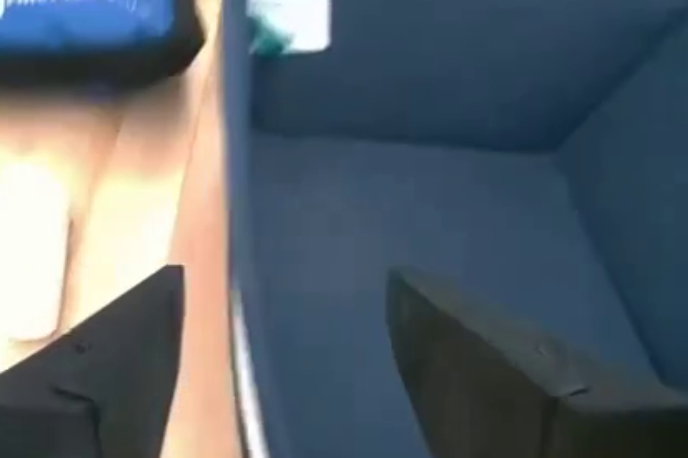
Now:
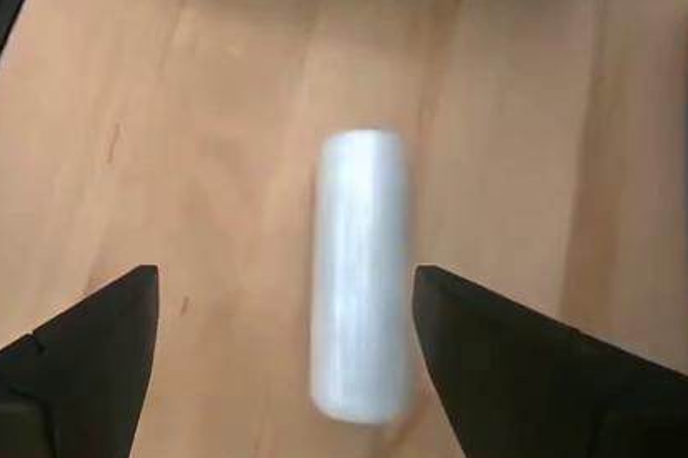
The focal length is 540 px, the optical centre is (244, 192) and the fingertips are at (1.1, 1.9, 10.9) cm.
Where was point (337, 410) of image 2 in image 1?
[21, 336]
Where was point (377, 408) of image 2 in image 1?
[44, 332]
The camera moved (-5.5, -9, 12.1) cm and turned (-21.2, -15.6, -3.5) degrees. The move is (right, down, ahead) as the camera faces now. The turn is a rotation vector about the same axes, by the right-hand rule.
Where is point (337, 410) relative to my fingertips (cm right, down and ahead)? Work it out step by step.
Same point in image 1: (21, 336)
Lens distortion: small
Without the rotation = (21, 336) rotated by (21.2, 15.6, 3.5) degrees = (182, 121)
Shift in y = 121 - 410 = -289 px
Pixels from centre = 121 - 192 = -71 px
Depth = (focal length * move down - pixels from centre * move ahead) / shift = (540 * (-9) - (-71) * 12.1) / (-289) = (-4860 - (-859.1)) / (-289) = -4000.9 / (-289) = 13.8 cm
Right of the camera = (x - centre x) * depth / focal length = (337 - 244) * 13.8 / 540 = 2.4 cm
Down from the camera = (y - centre y) * depth / focal length = (410 - 192) * 13.8 / 540 = 5.6 cm
Offset = (right, down, depth) - fingertips = (2.4, 5.6, 13.8) - (1.1, 1.9, 10.9) = (1.3, 3.7, 2.9) cm
If I closed now, would that point be between the fingertips? no
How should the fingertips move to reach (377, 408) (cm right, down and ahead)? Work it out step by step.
Same point in image 1: (44, 332)
Lens distortion: small
Without the rotation = (44, 332) rotated by (21.2, 15.6, 3.5) degrees = (202, 119)
Shift in y = 119 - 408 = -289 px
Pixels from centre = 119 - 192 = -73 px
Depth = (focal length * move down - pixels from centre * move ahead) / shift = (540 * (-9) - (-73) * 12.1) / (-289) = (-4860 - (-883.3)) / (-289) = -3976.7 / (-289) = 13.8 cm
Right of the camera = (x - centre x) * depth / focal length = (377 - 244) * 13.8 / 540 = 3.4 cm
Down from the camera = (y - centre y) * depth / focal length = (408 - 192) * 13.8 / 540 = 5.5 cm
Offset = (right, down, depth) - fingertips = (3.4, 5.5, 13.8) - (1.1, 1.9, 10.9) = (2.3, 3.6, 2.9) cm
If I closed now, would that point be between the fingertips? no
